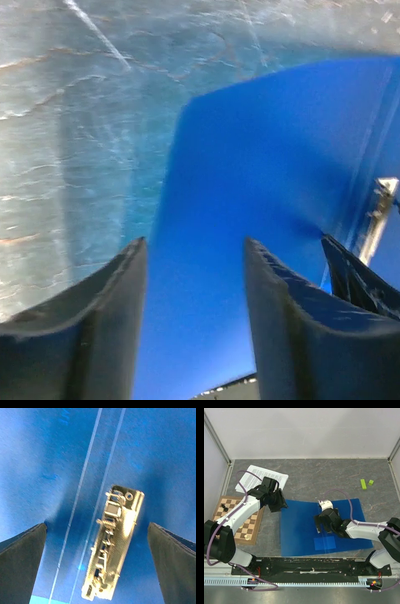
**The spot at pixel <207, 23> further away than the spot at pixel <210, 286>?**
nope

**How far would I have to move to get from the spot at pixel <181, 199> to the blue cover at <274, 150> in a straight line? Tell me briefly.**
It comes to 7.9cm.

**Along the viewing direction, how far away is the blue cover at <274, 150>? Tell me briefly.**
The blue cover at <274, 150> sits about 26.8cm away.

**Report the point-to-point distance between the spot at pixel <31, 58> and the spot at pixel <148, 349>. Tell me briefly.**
They're about 23.2cm apart.

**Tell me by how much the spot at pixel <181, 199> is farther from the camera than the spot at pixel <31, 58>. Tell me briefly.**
Close to 7.4cm.

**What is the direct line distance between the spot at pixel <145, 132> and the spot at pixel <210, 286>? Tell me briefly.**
Around 14.7cm.

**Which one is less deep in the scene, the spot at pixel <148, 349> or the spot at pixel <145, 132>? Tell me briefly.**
The spot at pixel <145, 132> is closer.

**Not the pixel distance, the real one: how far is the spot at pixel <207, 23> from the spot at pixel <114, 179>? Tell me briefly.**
Looks like 10.9cm.

